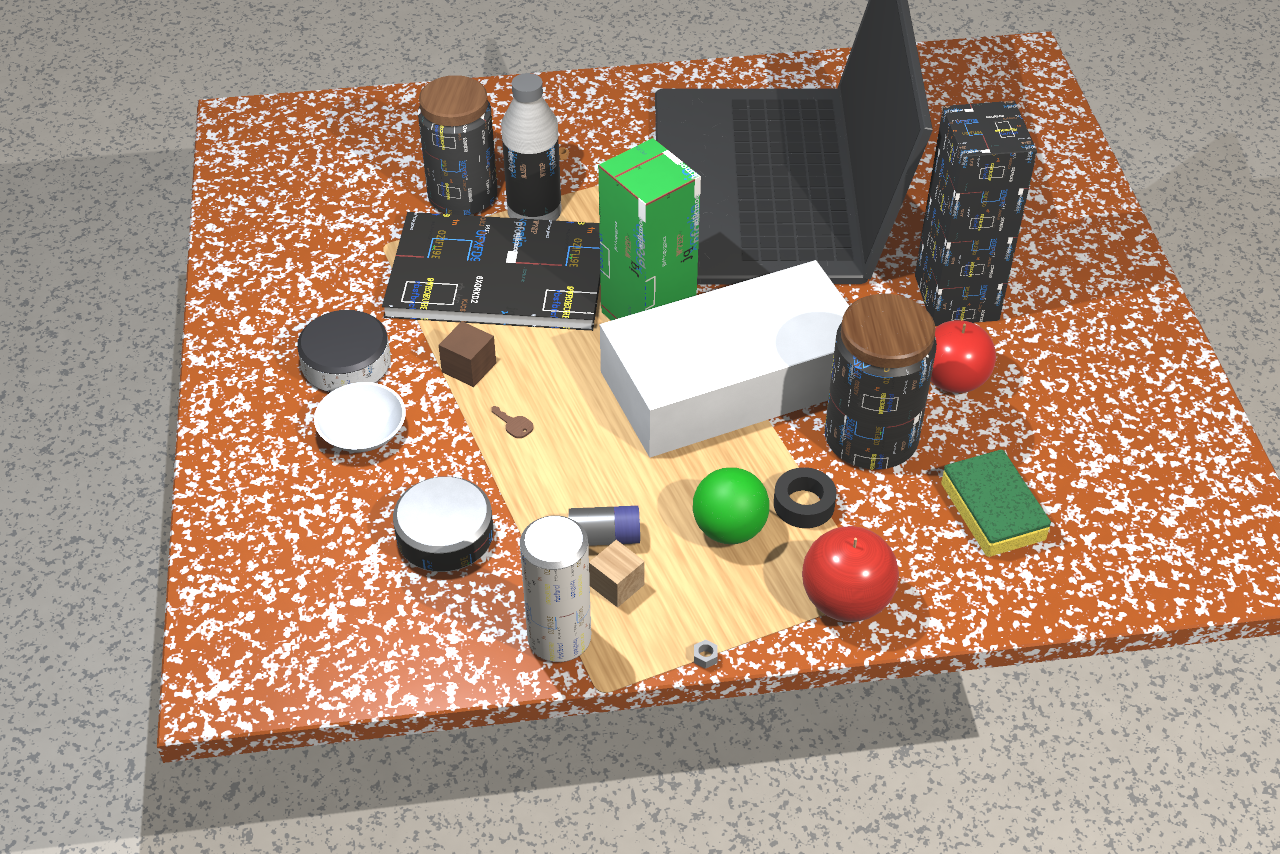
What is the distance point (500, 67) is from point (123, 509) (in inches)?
46.40

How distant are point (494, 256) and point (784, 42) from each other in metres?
1.690

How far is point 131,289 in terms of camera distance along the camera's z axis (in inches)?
109.38

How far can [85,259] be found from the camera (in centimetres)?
282.7

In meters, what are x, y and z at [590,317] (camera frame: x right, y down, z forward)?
(-0.048, -0.106, 1.645)

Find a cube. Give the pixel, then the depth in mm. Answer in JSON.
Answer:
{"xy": [467, 354], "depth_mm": 1580}

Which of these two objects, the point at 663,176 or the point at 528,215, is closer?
the point at 663,176

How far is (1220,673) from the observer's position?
7.480 ft

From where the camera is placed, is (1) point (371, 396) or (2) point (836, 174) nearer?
(1) point (371, 396)

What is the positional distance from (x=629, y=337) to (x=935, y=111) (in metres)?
0.546

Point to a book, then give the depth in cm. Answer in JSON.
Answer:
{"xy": [496, 271], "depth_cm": 168.8}

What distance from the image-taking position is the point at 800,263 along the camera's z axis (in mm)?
1702

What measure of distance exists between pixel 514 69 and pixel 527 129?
5.137 feet

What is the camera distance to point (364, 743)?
2205 mm

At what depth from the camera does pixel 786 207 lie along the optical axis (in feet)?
5.767

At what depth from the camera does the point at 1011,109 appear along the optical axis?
1547 millimetres

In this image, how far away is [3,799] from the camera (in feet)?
7.053

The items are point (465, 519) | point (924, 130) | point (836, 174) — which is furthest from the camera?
point (836, 174)

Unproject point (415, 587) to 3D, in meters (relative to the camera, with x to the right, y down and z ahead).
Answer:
(-0.192, 0.137, 1.447)
